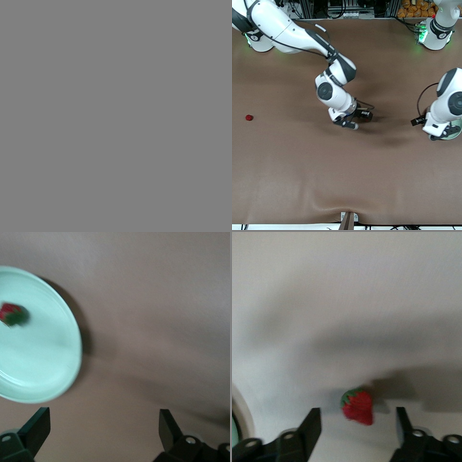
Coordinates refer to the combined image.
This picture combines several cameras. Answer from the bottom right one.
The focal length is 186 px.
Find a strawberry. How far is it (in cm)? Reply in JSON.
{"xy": [358, 407], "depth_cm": 17.9}
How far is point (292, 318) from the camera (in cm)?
21.2
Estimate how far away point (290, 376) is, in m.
0.24
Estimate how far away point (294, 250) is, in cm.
18.4
